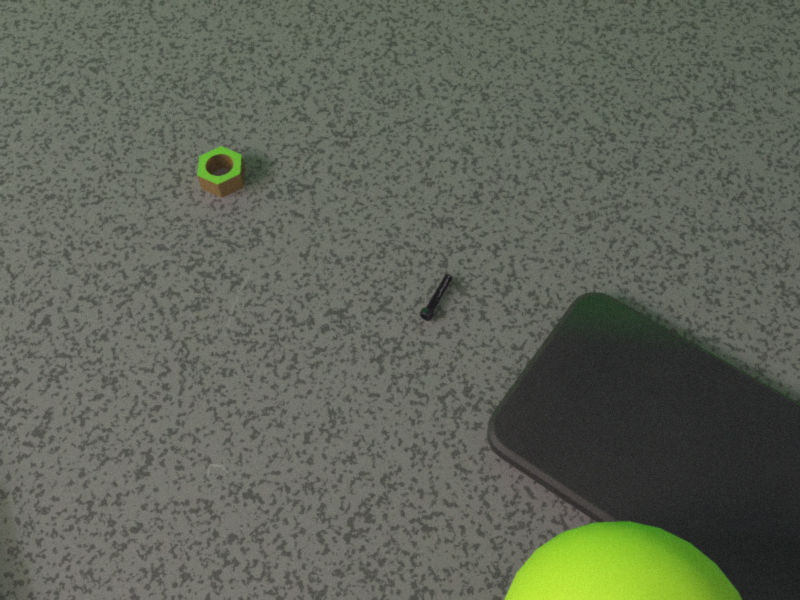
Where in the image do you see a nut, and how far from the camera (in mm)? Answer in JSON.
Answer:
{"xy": [218, 163], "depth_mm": 320}

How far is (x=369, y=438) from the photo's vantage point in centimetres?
26.6

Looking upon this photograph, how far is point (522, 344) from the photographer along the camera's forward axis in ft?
0.925

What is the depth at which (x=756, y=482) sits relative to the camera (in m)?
0.248

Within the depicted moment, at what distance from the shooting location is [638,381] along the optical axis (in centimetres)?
26.5

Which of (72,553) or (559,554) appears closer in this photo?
(559,554)

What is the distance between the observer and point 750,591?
232mm

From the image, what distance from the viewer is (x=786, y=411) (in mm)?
259

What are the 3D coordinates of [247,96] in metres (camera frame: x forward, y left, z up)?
(0.342, 0.063, 0.084)

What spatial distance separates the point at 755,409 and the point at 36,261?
25.2cm

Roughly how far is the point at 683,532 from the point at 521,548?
0.154ft

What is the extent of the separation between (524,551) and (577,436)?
1.51 inches

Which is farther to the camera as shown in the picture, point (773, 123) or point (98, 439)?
point (773, 123)

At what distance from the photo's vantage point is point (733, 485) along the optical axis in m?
0.248

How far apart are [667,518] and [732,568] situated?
0.070 ft

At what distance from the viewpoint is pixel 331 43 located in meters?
0.356

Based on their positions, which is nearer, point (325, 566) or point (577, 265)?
point (325, 566)

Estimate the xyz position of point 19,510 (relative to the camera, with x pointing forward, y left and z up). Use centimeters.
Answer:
(25.6, 11.7, -6.5)
